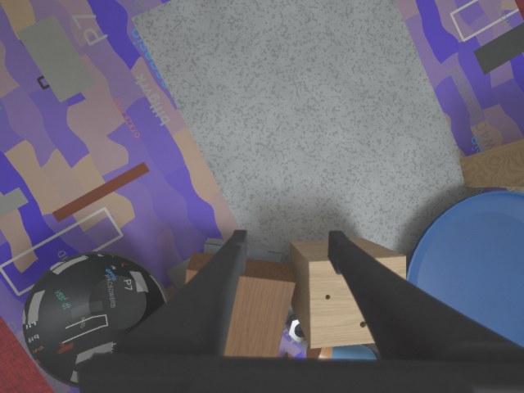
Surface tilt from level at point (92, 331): 44°
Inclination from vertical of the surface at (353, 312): 90°
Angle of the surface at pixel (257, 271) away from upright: 16°
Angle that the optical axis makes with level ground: 84°
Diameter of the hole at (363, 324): 0.6 cm
